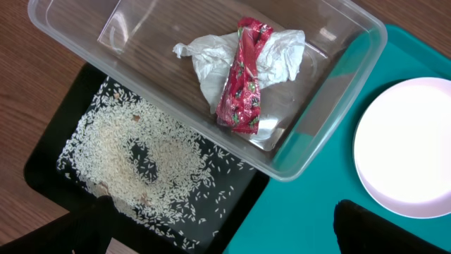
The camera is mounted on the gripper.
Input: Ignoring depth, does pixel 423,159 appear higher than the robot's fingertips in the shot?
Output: yes
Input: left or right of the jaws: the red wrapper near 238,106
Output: right
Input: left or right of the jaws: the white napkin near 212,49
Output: left
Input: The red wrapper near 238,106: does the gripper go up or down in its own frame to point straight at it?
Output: down
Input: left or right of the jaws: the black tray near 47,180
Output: left
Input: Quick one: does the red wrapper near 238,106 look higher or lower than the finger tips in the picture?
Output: higher
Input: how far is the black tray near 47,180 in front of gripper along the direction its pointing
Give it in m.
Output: 0.173
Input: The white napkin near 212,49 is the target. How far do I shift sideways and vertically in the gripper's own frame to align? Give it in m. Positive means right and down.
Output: [-0.016, -0.038]
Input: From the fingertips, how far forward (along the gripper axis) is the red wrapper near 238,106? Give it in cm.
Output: 18.1
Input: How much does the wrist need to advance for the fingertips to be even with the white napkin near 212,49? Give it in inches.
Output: 7.9
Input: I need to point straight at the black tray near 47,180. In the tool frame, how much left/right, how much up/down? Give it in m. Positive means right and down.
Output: [-0.243, 0.128]
